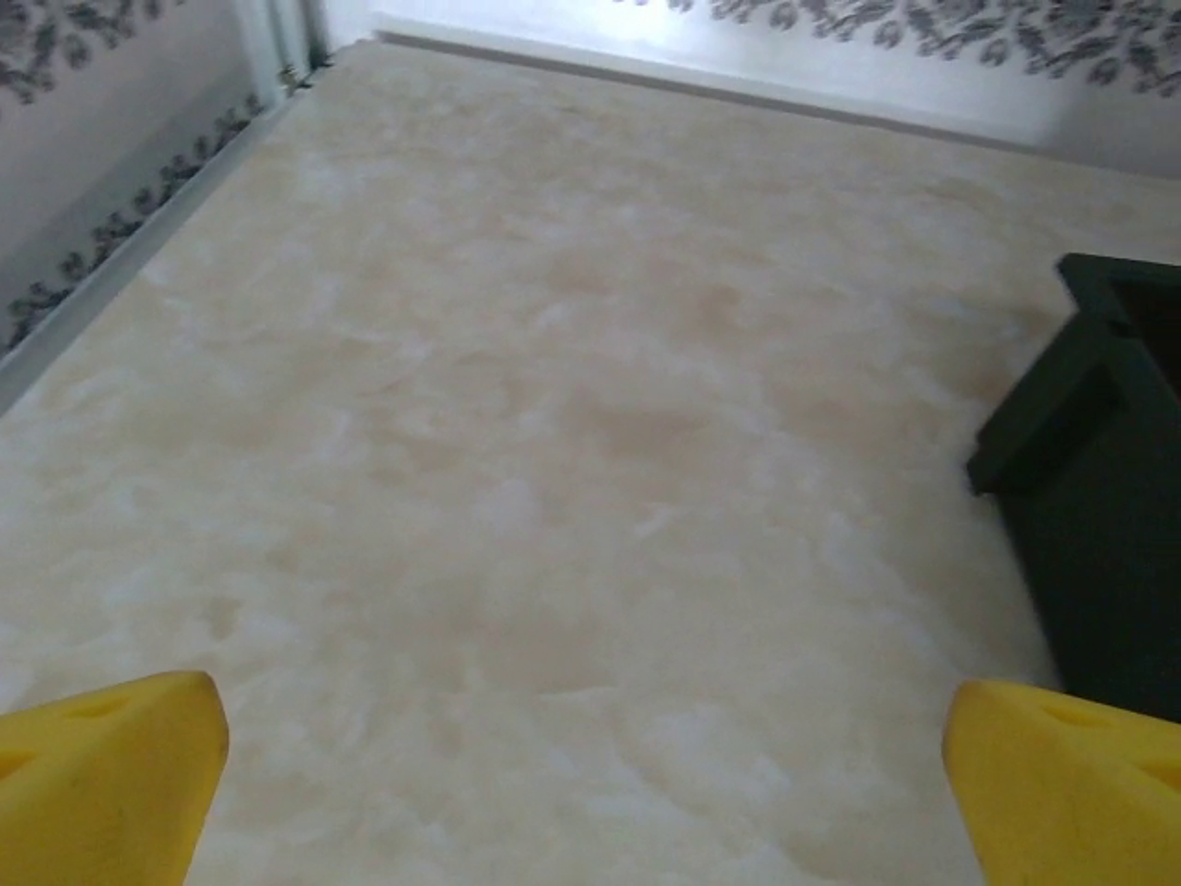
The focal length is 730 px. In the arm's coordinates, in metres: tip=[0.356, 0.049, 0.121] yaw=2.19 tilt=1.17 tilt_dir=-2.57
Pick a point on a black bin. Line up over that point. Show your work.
Black bin: pixel (1076, 456)
Where the gripper would land: (535, 880)
Gap right in the image ≈ 0.156 m
Gap up in the image ≈ 0.106 m
Image right, in the arm's axes = (cos(yaw), sin(yaw)) = (cos(2.19), sin(2.19)) = (-0.580, 0.814)
Image up, in the arm's axes = (-sin(yaw), cos(yaw)) = (-0.814, -0.580)
Move = gap right * image right + gap up * image up = 0.156 * (-0.580, 0.814) + 0.106 * (-0.814, -0.580) = (-0.177, 0.066) m
New position = tip + move = (0.356, 0.049) + (-0.177, 0.066) = (0.179, 0.115) m
Length of the move = sqrt((-0.177)^2 + 0.066^2) = 0.189 m
Lined up already (within 0.02 m)? 0.189 >= 0.02, so no
